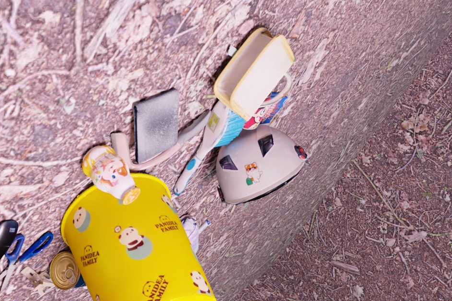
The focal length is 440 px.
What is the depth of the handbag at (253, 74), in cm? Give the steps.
Edges: (283, 35), (229, 108)
Physical span parallel to the image plane ≈ 18.2 cm
Apparent span = √((283 - 229)² + (108 - 35)²) = 91 px
Distance = focal length × physical span / apparent span = 440 × 18.2 / 91 = 88.0 cm
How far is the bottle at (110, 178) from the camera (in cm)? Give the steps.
Edges: (88, 150), (134, 200)
Physical span parallel to the image plane ≈ 11.2 cm
Apparent span = √((134 - 88)² + (200 - 150)²) = 68 px
Distance = focal length × physical span / apparent span = 440 × 11.2 / 68 = 72.5 cm
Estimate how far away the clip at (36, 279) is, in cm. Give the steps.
Edges: (25, 266), (44, 294)
Physical span parallel to the image plane ≈ 6.7 cm
Apparent span = √((44 - 25)² + (294 - 266)²) = 34 px
Distance = focal length × physical span / apparent span = 440 × 6.7 / 34 = 86.7 cm
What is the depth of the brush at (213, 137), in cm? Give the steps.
Edges: (224, 104), (176, 195)
Physical span parallel to the image plane ≈ 23.6 cm
Apparent span = √((224 - 176)² + (195 - 104)²) = 103 px
Distance = focal length × physical span / apparent span = 440 × 23.6 / 103 = 100.8 cm
